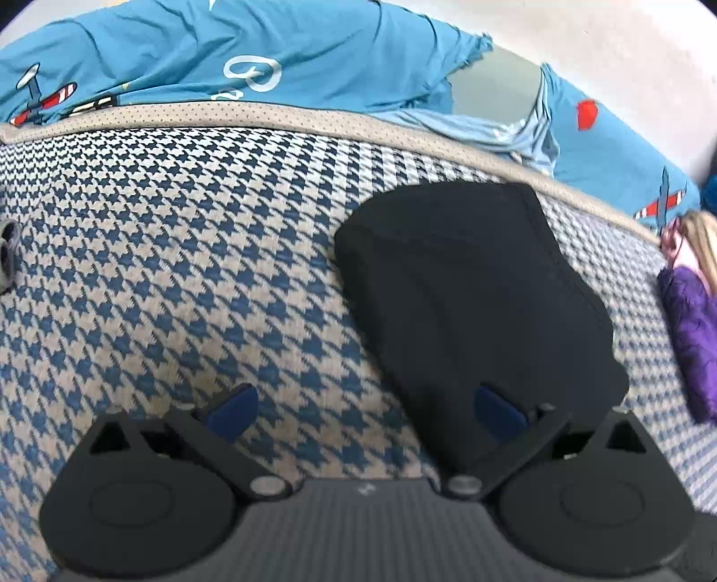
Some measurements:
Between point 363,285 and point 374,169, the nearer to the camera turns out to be point 363,285.
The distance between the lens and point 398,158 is 34.6 centimetres.
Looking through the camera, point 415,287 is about 20.8 centimetres away.
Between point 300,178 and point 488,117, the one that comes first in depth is point 300,178.
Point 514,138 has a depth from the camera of 37.2 centimetres.
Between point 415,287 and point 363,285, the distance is 3.3 centimetres.
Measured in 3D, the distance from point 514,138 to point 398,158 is 17.4 centimetres.
